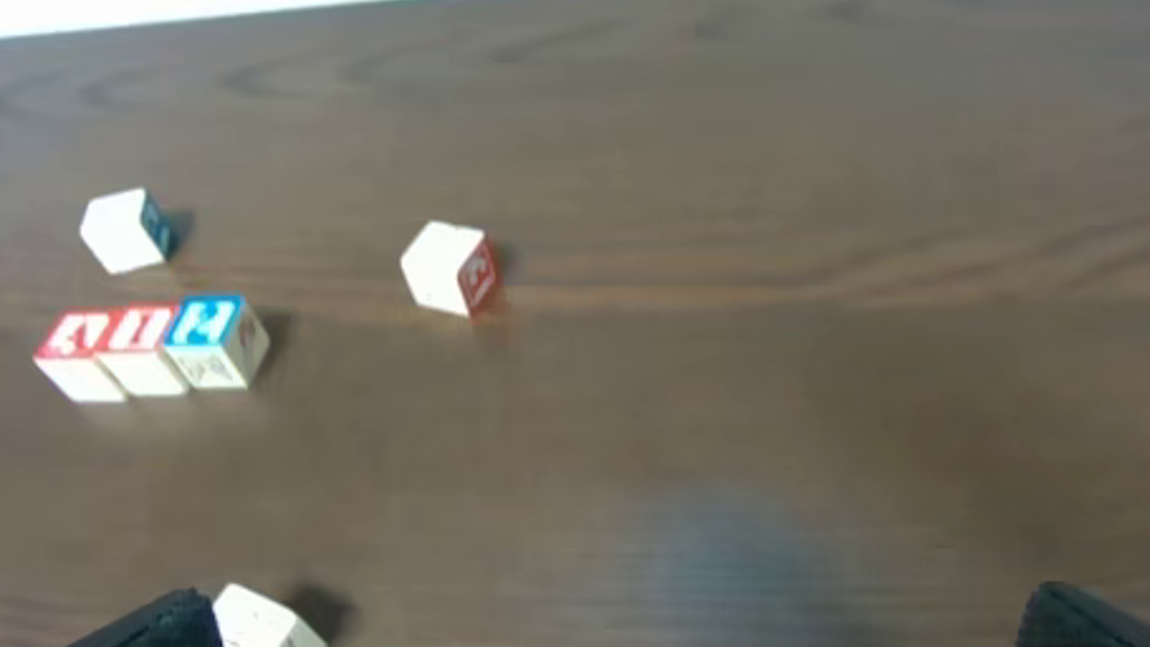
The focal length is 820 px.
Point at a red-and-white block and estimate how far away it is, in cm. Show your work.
Pixel: (66, 355)
Edge pixels: (79, 312), (79, 400)
Apparent span = 400 - 312 = 88 px
Actual span ≈ 4.1 cm
Depth = focal length · actual span / apparent span = 820 · 4.1 / 88 = 38.2 cm
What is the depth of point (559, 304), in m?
0.388
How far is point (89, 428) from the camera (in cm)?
37.2
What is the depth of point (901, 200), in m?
0.406
